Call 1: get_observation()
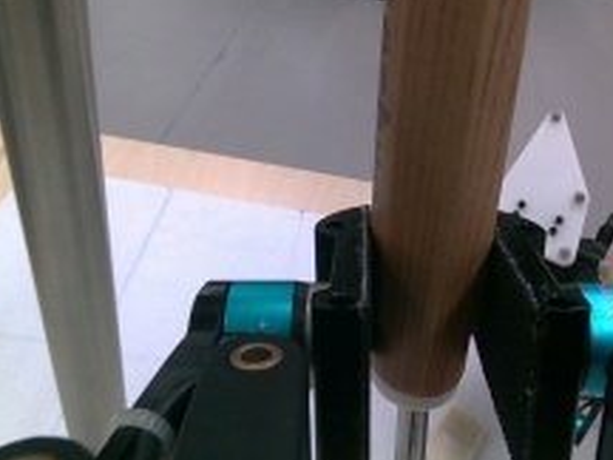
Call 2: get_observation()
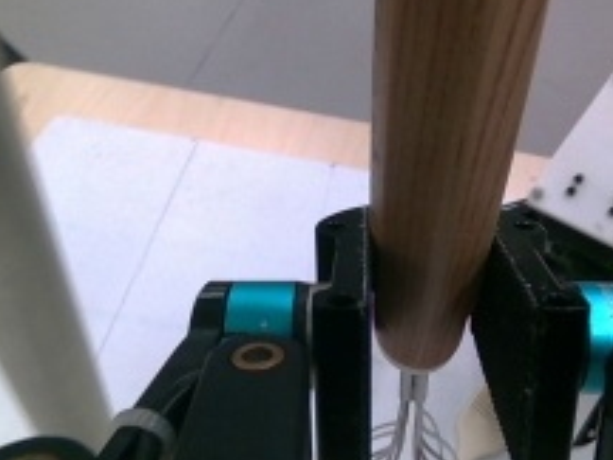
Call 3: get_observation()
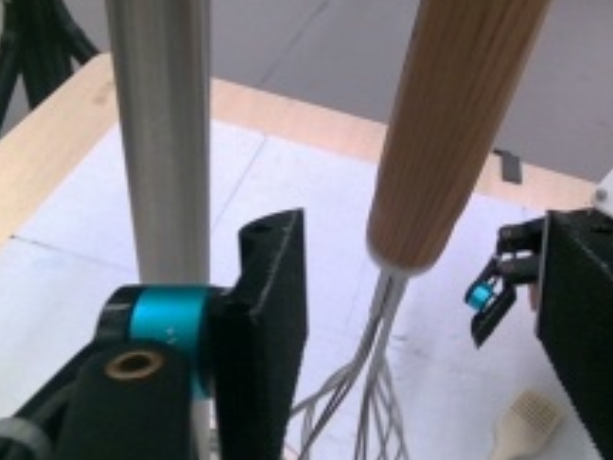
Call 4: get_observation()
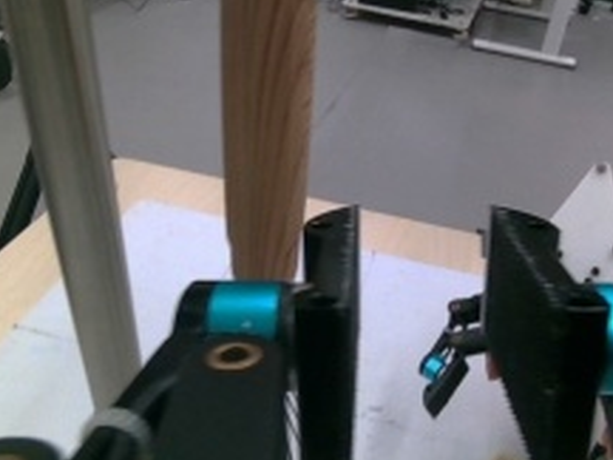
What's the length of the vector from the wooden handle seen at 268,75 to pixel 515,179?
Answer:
1.976 m
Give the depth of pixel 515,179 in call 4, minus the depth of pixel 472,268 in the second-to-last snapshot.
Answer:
1.466 m
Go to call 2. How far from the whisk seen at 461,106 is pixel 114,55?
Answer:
1.844 m
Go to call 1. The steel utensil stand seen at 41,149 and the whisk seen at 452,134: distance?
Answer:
0.086 m
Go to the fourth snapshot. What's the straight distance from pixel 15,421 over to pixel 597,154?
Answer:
2.169 m
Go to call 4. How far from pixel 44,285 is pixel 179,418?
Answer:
0.561 m
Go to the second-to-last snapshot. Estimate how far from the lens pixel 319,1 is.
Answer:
2.204 m
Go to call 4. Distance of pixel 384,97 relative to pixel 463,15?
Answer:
1.121 m
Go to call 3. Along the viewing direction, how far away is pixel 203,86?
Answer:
0.125 m
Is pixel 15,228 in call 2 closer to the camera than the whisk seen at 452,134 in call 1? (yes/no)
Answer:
no
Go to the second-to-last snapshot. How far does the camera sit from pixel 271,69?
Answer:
1.861 m
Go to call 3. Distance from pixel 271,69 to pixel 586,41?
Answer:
1.271 m
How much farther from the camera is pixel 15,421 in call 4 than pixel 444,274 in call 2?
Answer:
0.352 m
